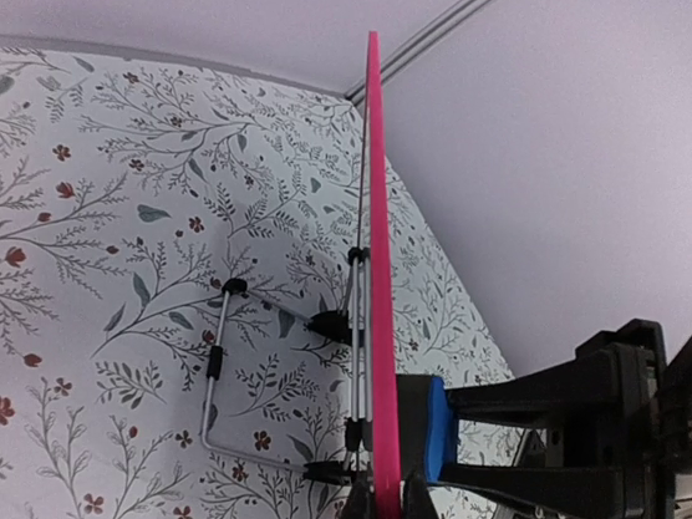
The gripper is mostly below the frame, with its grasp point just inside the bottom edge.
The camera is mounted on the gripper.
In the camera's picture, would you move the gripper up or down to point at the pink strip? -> up
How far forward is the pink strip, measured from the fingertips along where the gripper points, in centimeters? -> 1.5
